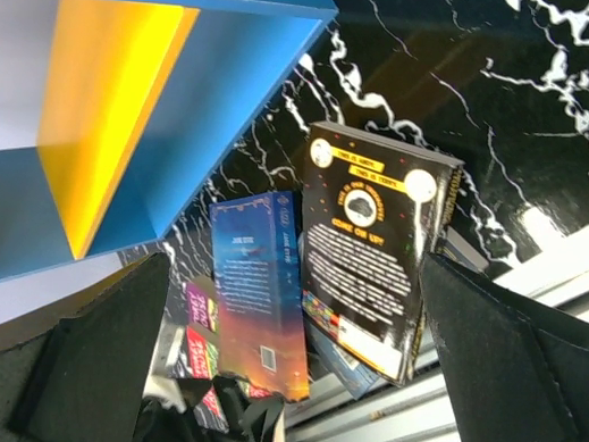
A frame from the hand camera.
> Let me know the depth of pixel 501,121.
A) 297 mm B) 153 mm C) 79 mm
A
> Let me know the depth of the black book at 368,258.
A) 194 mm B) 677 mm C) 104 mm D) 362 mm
D
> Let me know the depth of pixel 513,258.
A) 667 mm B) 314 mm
B
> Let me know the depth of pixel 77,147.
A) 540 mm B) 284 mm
A
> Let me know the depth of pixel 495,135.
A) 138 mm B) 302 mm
B
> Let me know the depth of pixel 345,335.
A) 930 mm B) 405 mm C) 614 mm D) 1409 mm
B
